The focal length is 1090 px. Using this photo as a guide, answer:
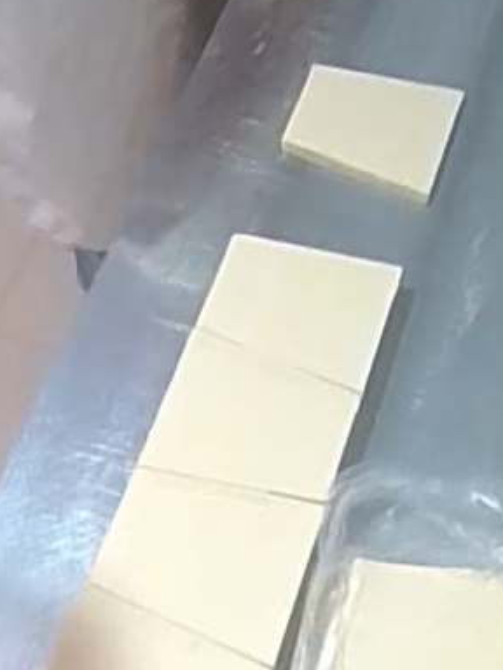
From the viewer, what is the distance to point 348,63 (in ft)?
2.446

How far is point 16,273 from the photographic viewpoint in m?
1.589

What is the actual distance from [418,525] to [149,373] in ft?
0.594

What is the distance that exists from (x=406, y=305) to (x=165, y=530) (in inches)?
8.07

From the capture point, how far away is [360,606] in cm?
53.2

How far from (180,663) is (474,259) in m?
0.307

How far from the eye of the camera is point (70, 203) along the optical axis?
1.161 meters

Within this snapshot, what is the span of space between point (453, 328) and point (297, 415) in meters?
0.127

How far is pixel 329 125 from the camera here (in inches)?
27.98

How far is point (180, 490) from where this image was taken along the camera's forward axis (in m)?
0.570

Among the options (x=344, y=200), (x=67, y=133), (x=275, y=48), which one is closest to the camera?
(x=344, y=200)

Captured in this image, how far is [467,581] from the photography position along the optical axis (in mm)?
539

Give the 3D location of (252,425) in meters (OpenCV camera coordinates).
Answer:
(0.000, 0.049, 0.586)

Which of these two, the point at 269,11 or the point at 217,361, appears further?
the point at 269,11

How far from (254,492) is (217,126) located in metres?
0.276

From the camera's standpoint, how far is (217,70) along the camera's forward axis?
761 millimetres

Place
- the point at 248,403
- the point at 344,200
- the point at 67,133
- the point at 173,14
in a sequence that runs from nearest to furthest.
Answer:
the point at 248,403 < the point at 344,200 < the point at 173,14 < the point at 67,133

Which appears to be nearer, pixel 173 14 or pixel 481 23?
pixel 481 23

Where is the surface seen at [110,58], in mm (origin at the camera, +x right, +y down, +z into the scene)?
(-125, -246, 968)

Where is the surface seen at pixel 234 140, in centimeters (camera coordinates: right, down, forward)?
(-1.1, -12.8, 71.9)

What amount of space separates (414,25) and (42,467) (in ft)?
1.317

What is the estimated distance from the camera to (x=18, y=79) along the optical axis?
101.7 cm

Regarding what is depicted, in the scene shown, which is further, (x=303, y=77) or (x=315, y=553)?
(x=303, y=77)
